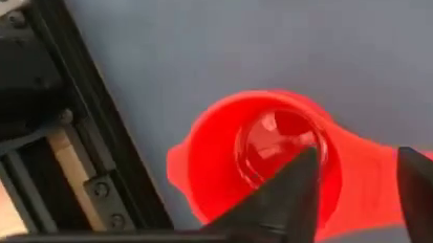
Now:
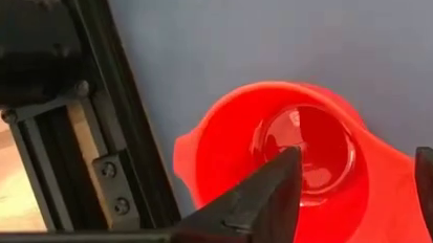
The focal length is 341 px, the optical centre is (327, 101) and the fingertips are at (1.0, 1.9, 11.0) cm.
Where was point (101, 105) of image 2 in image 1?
[85, 130]
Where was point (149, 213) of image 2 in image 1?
[143, 224]
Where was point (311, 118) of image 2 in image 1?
[284, 120]
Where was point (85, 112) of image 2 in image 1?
[70, 139]
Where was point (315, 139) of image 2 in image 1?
[290, 139]
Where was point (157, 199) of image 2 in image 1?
[150, 211]
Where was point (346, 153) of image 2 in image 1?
[320, 148]
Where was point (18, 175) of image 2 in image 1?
[2, 207]
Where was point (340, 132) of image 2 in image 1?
[314, 130]
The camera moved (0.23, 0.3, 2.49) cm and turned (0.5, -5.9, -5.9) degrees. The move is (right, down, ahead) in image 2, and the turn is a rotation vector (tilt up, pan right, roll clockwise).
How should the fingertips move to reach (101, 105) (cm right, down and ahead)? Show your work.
In image 1: (85, 130)
Lens distortion: small
With the camera's turn undone = (85, 130) rotated by (-0.5, 5.9, 5.9) degrees = (133, 109)
Shift in x = 133 - 101 = 32 px
Pixels from centre = 133 - 327 = -194 px
Depth = (focal length * move right - pixels from centre * move ahead) / shift = (341 * 0.23 - (-194) * 2.49) / 32 = (78.43 - (-483.06)) / 32 = 561.49 / 32 = 17.5 cm
Right of the camera ≈ -11.8 cm
Down from the camera ≈ 0.2 cm
Offset = (right, down, depth) - fingertips = (-11.8, 0.2, 17.5) - (1.0, 1.9, 11.0) = (-12.8, -1.7, 6.5) cm
Would the fingertips close on that exact spot? no
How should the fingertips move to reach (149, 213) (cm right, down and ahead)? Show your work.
In image 1: (143, 224)
Lens distortion: small
With the camera's turn undone = (143, 224) rotated by (-0.5, 5.9, 5.9) degrees = (175, 204)
Shift in x = 175 - 149 = 26 px
Pixels from centre = 175 - 327 = -152 px
Depth = (focal length * move right - pixels from centre * move ahead) / shift = (341 * 0.23 - (-152) * 2.49) / 26 = (78.43 - (-378.48)) / 26 = 456.91 / 26 = 17.6 cm
Right of the camera ≈ -9.4 cm
Down from the camera ≈ 5.8 cm
Offset = (right, down, depth) - fingertips = (-9.4, 5.8, 17.6) - (1.0, 1.9, 11.0) = (-10.4, 3.9, 6.6) cm
Would the fingertips close on that exact spot? no
